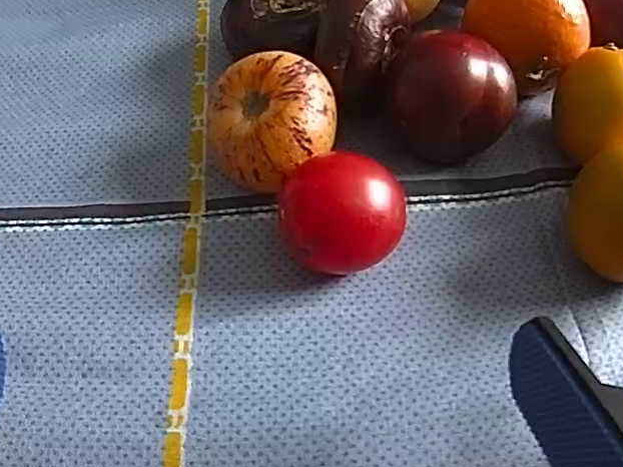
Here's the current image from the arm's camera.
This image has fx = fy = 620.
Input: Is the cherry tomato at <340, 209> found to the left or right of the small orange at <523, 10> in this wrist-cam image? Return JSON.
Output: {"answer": "left"}
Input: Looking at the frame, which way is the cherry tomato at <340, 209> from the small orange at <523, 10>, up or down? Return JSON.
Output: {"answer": "down"}
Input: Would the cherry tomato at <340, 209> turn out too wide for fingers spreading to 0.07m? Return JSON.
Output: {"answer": false}
